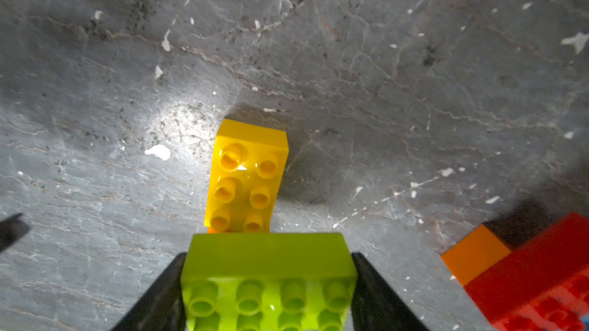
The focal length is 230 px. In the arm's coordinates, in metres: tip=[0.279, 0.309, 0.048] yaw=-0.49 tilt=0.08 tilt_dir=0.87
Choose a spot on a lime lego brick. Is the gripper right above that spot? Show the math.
Lime lego brick: at (260, 282)
Where the gripper would land: (274, 263)
Gap right in the picture ≈ -0.005 m
Gap up in the picture ≈ 0.003 m
Picture right, in the arm's axes = (cos(yaw), sin(yaw)) = (cos(-0.49), sin(-0.49)) = (0.882, -0.471)
Picture up, in the arm's axes = (-sin(yaw), cos(yaw)) = (0.471, 0.882)
Move = gap right × picture right + gap up × picture up = -0.005 × (0.882, -0.471) + 0.003 × (0.471, 0.882) = (-0.003, 0.005) m
Goal = tip + move = (0.279, 0.309) + (-0.003, 0.005) = (0.276, 0.314) m
Distance to move = √((-0.003)² + 0.005²) = 0.006 m
Lined up (within 0.02 m)? 0.006 < 0.02, so yes
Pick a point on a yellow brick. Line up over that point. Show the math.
Yellow brick: at (251, 149)
Where the gripper would land: (274, 263)
Gap right in the picture ≈ -0.010 m
Gap up in the picture ≈ 0.039 m
Picture right, in the arm's axes = (cos(yaw), sin(yaw)) = (cos(-0.49), sin(-0.49)) = (0.882, -0.471)
Picture up, in the arm's axes = (-sin(yaw), cos(yaw)) = (0.471, 0.882)
Move = gap right × picture right + gap up × picture up = -0.010 × (0.882, -0.471) + 0.039 × (0.471, 0.882) = (0.010, 0.039) m
Goal = tip + move = (0.279, 0.309) + (0.010, 0.039) = (0.289, 0.348) m
Distance to move = √(0.010² + 0.039²) = 0.040 m
Lined up before moving (within 0.02 m)? 0.040 ≥ 0.02, so no
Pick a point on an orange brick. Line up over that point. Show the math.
Orange brick: at (481, 249)
Where the gripper would land: (274, 263)
Gap right in the picture ≈ 0.123 m
Gap up in the picture ≈ -0.027 m, ignoring height (the point only appears above the landing spot because of the viewpoint)
Picture right, in the arm's axes = (cos(yaw), sin(yaw)) = (cos(-0.49), sin(-0.49)) = (0.882, -0.471)
Picture up, in the arm's axes = (-sin(yaw), cos(yaw)) = (0.471, 0.882)
Move = gap right × picture right + gap up × picture up = 0.123 × (0.882, -0.471) + (-0.027) × (0.471, 0.882) = (0.096, -0.082) m
Goal = tip + move = (0.279, 0.309) + (0.096, -0.082) = (0.375, 0.227) m
Distance to move = √(0.096² + (-0.082)²) = 0.126 m
Lined up before moving (within 0.02 m)? 0.126 ≥ 0.02, so no
